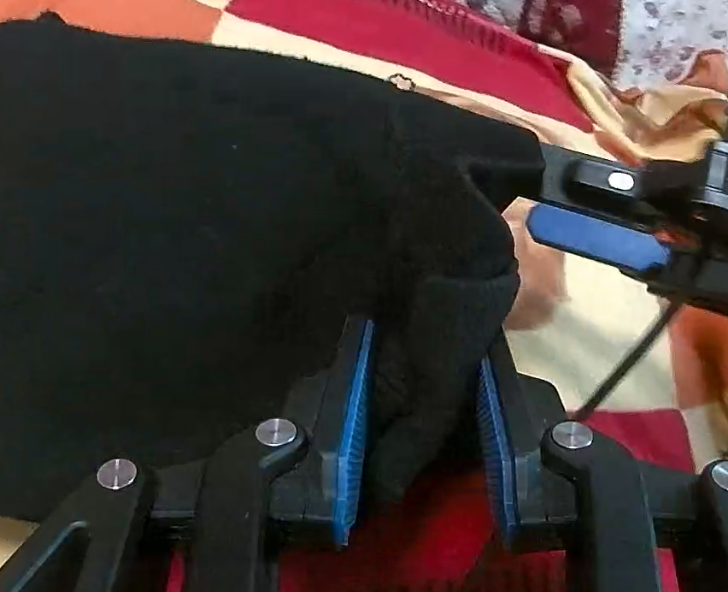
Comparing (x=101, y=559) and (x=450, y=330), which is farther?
(x=450, y=330)

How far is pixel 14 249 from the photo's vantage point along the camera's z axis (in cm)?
13.1

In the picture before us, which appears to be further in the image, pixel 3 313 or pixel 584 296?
pixel 584 296

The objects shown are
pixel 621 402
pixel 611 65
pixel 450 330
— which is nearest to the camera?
pixel 450 330

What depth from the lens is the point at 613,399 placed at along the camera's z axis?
255 millimetres

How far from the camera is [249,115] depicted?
15.6cm

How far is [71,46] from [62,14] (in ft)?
0.444

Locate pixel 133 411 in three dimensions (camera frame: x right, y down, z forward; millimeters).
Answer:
(-70, 36, 146)

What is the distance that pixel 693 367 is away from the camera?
12.08 inches

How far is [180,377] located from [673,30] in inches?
26.33

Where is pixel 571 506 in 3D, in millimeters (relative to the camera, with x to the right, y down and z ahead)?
(29, 32, 70)

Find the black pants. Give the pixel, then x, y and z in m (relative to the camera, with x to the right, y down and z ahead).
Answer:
[157, 235], at (-0.062, -0.016, 0.148)

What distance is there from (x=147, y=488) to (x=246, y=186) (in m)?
0.104

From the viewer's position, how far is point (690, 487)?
6.9 cm

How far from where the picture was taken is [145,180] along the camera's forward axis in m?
0.146

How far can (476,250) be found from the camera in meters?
0.112

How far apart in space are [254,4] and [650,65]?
0.480m

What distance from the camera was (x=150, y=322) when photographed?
0.484 feet
